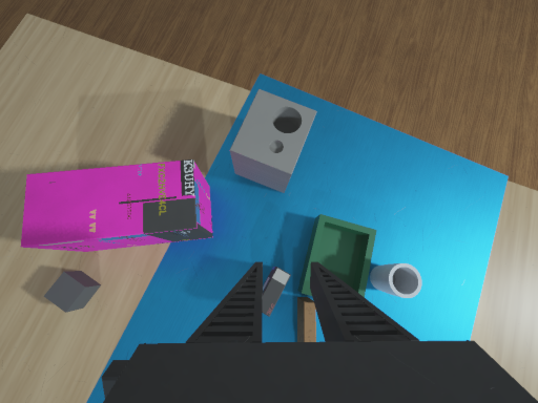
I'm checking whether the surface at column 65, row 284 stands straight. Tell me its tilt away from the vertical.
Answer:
90 degrees
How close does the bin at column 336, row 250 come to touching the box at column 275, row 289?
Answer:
18 millimeters
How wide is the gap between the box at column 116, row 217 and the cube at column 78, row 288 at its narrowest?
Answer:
20 millimeters
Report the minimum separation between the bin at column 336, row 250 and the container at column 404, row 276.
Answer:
10 millimeters
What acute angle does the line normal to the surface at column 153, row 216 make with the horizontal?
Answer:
90 degrees
